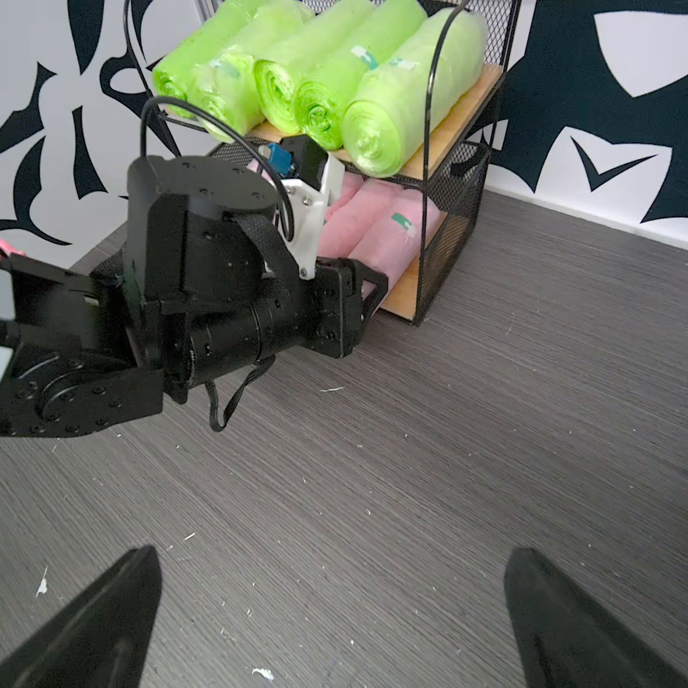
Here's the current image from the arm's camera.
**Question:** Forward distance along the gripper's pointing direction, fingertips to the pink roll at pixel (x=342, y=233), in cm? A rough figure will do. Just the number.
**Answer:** 35

